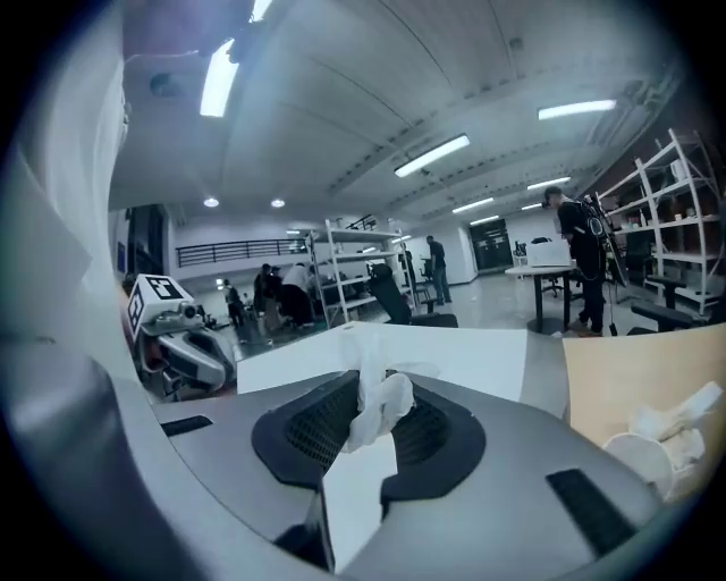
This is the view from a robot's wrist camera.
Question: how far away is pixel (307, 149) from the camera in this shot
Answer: Around 1.97 m

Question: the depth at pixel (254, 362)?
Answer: Around 0.55 m

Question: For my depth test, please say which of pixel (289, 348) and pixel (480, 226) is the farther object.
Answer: Pixel (480, 226)

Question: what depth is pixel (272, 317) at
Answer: Around 3.46 m

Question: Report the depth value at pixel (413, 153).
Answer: Around 2.28 m

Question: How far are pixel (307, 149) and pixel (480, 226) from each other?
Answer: Around 5.31 m

